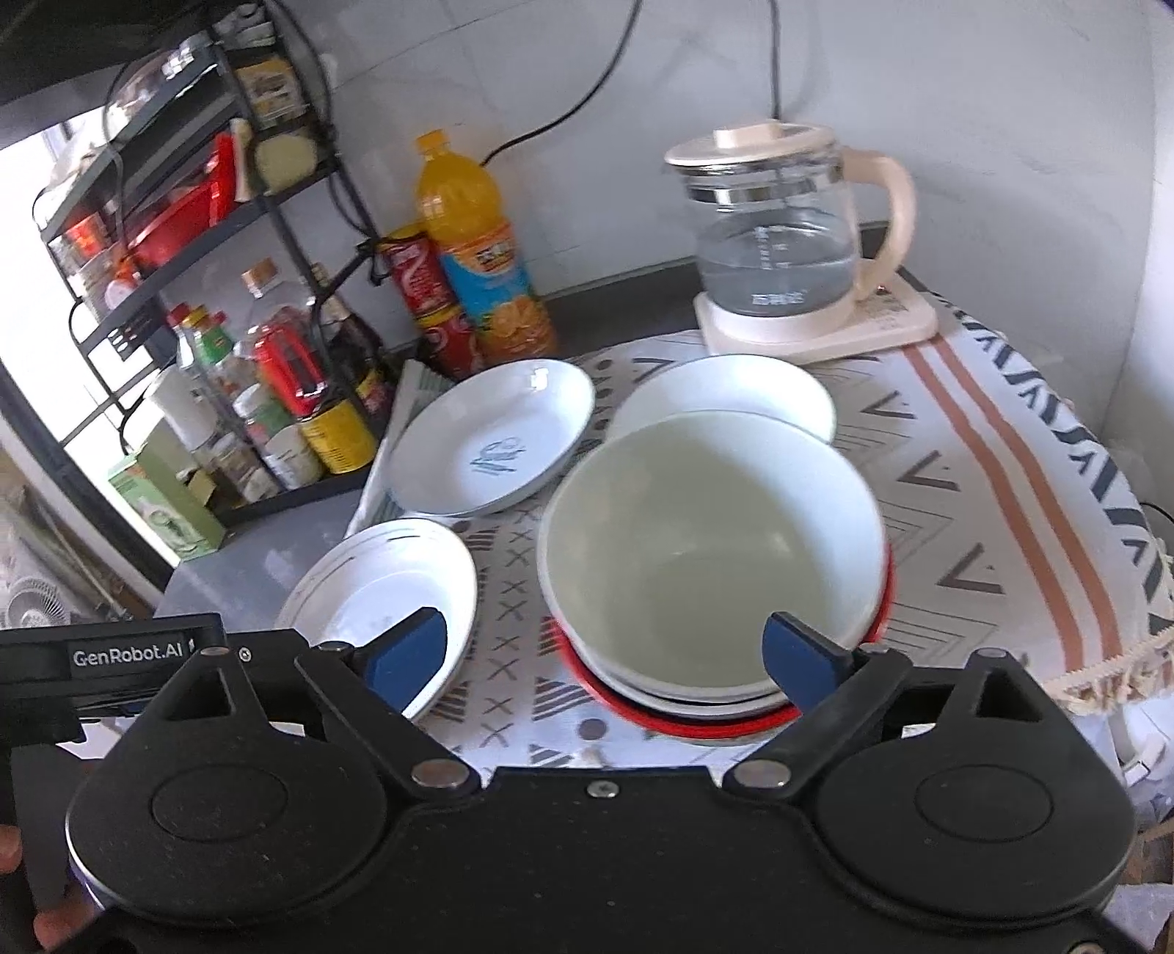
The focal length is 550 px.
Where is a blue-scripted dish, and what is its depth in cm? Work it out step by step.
Pixel: (492, 441)
Edges: (394, 501), (590, 381)
Size in pixels = sqrt((590 - 394)**2 + (501 - 381)**2) = 230 px
Real size ~ 20.3 cm
Depth = focal length * real size / size in pixels = 550 * 20.3 / 230 = 48.5 cm
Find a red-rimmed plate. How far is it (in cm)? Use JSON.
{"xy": [733, 723], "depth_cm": 19.6}
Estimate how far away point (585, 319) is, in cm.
61.6
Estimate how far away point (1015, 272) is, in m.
0.573
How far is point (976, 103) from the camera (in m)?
0.417
